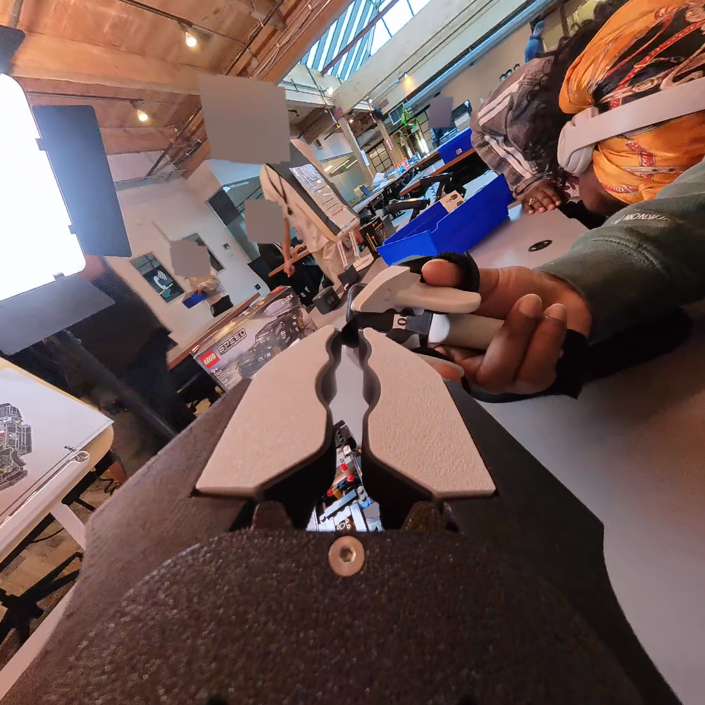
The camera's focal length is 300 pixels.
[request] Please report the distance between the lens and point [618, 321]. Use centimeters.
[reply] 21.7 centimeters
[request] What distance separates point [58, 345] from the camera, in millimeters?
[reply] 513 millimeters
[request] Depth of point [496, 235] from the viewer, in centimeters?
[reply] 65.8 centimeters
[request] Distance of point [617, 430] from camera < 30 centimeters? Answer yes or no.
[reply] yes
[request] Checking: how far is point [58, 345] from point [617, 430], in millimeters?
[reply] 763 millimeters
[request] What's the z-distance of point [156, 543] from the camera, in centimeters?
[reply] 5.4 centimeters
